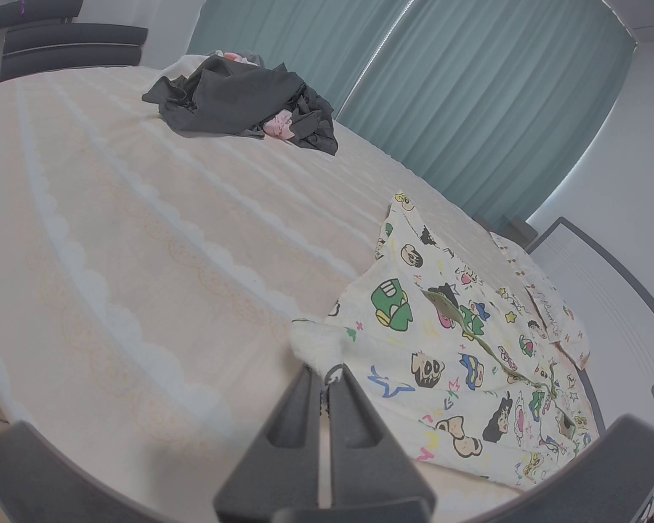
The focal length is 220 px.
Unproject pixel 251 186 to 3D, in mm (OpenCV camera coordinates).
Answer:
(-85, -84, 229)

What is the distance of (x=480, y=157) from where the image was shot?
125.0 cm

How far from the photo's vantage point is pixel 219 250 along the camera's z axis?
0.486 ft

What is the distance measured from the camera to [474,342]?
225 millimetres

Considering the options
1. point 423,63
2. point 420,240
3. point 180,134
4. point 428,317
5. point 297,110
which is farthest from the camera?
point 423,63

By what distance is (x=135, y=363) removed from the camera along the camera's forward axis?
7.6cm

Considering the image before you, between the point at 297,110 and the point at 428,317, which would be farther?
the point at 297,110

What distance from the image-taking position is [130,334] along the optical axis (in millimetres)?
83

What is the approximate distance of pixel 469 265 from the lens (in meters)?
0.456

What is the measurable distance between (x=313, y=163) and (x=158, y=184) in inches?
11.39

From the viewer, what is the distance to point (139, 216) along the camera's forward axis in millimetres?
125

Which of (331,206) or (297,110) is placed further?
(297,110)

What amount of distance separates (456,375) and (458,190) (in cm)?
165.9

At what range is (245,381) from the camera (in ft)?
0.330

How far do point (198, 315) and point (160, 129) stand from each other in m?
0.272

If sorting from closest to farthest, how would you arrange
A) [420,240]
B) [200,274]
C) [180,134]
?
[200,274] → [180,134] → [420,240]

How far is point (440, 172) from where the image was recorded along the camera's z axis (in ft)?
4.572

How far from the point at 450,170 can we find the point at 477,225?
0.498 metres

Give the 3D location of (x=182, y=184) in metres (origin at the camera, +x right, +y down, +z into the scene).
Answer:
(-0.135, -0.071, 0.173)

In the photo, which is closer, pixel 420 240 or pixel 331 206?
pixel 331 206

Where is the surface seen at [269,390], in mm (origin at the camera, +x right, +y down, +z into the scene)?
(-30, 68, 104)

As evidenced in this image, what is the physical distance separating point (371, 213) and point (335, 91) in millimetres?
1442

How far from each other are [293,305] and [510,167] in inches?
73.49
